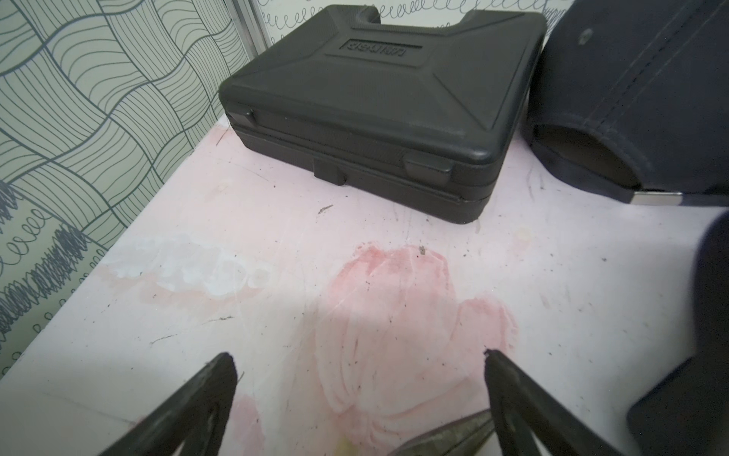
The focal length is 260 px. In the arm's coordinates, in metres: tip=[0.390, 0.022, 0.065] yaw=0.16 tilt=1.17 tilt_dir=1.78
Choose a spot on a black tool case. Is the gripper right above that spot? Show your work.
Black tool case: at (367, 91)
Going straight down, the gripper lands at: (371, 390)
Offset right in the image: about 0.009 m
Offset up in the image: about 0.157 m
Image right, in the arm's axes = (cos(yaw), sin(yaw)) = (cos(0.16), sin(0.16)) = (0.987, 0.159)
Image up, in the arm's axes = (-sin(yaw), cos(yaw)) = (-0.159, 0.987)
Move = offset right * image right + offset up * image up = 0.009 * (0.987, 0.159) + 0.157 * (-0.159, 0.987) = (-0.016, 0.156) m
Target = tip + move = (0.390, 0.022) + (-0.016, 0.156) = (0.374, 0.178) m
Distance to move = sqrt((-0.016)^2 + 0.156^2) = 0.157 m
Lined up (within 0.02 m)? 0.157 >= 0.02, so no
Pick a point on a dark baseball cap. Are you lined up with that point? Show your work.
Dark baseball cap: at (639, 79)
Going straight down, the gripper lands at: (371, 390)
Offset right in the image: about 0.155 m
Offset up in the image: about 0.119 m
Image right, in the arm's axes = (cos(yaw), sin(yaw)) = (cos(0.16), sin(0.16)) = (0.987, 0.159)
Image up, in the arm's axes = (-sin(yaw), cos(yaw)) = (-0.159, 0.987)
Move = offset right * image right + offset up * image up = 0.155 * (0.987, 0.159) + 0.119 * (-0.159, 0.987) = (0.134, 0.142) m
Target = tip + move = (0.390, 0.022) + (0.134, 0.142) = (0.524, 0.164) m
Distance to move = sqrt(0.134^2 + 0.142^2) = 0.195 m
Lined up (within 0.02 m)? 0.195 >= 0.02, so no
